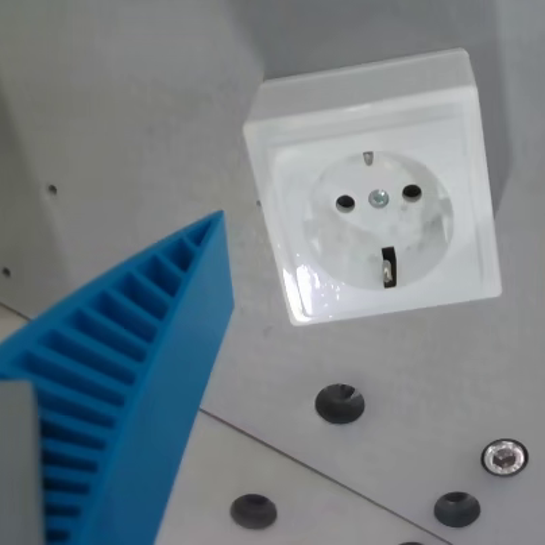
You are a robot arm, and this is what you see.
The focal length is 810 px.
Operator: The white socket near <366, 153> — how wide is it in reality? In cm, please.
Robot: 6.1cm
